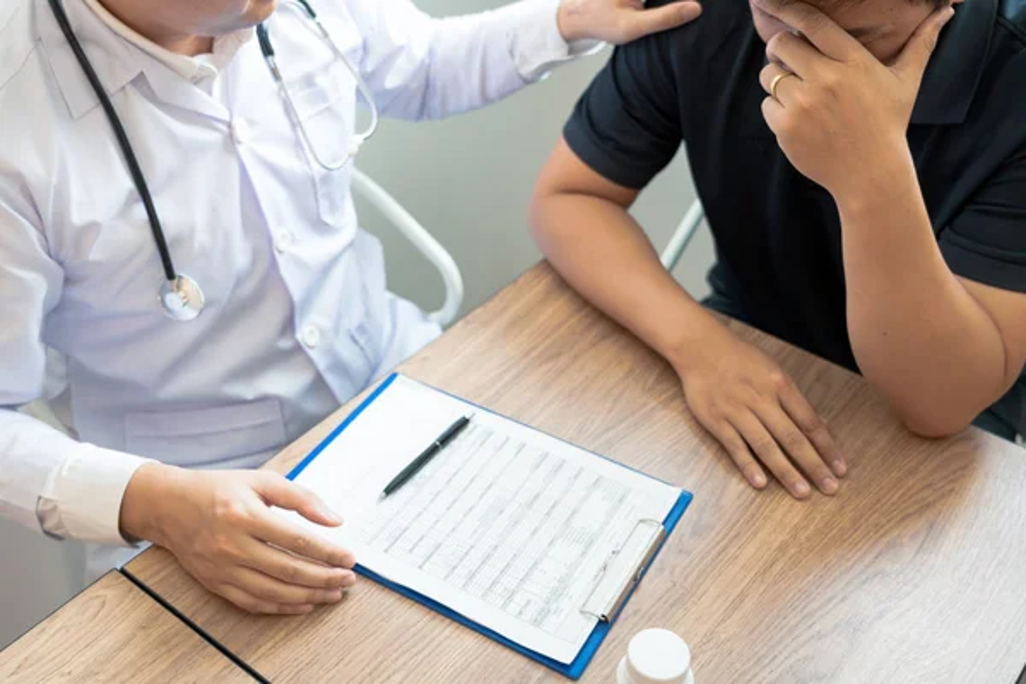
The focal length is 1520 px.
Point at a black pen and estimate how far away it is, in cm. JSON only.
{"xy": [424, 457], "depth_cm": 140.2}
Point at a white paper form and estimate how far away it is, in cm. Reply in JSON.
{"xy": [484, 513], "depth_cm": 135.7}
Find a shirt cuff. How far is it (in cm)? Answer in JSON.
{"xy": [88, 496], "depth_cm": 134.5}
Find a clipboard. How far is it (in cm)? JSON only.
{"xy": [594, 602], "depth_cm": 128.6}
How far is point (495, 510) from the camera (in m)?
1.360
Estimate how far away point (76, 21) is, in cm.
138.2
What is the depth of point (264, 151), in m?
1.539
